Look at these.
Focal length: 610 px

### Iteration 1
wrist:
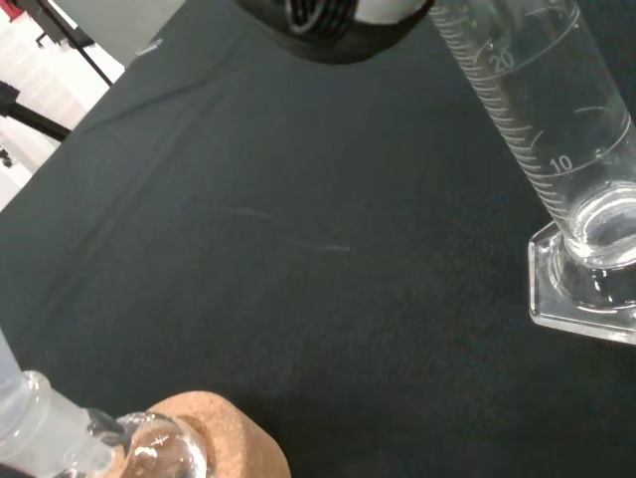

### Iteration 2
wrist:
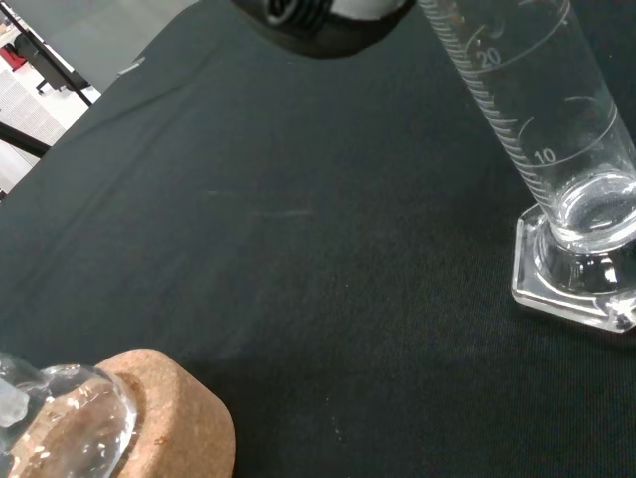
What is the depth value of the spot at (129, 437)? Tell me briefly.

Somewhere near 178 mm.

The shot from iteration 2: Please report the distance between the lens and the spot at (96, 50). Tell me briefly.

About 1388 mm from the camera.

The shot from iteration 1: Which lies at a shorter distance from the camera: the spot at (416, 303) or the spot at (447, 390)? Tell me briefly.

The spot at (447, 390).

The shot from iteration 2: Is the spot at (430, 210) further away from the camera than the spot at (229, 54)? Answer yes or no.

No.

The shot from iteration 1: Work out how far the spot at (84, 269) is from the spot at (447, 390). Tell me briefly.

Just about 313 mm.

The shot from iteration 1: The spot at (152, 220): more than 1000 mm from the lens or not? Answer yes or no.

No.

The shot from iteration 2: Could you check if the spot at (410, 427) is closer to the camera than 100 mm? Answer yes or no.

No.

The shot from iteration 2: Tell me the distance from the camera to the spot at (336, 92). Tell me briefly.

361 mm, roughly.

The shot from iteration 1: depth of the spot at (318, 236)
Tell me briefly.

313 mm or so.

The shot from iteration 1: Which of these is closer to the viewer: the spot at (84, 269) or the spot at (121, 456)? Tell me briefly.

The spot at (121, 456) is closest.

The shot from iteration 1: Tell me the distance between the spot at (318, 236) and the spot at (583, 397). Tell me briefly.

About 160 mm, straight-line.

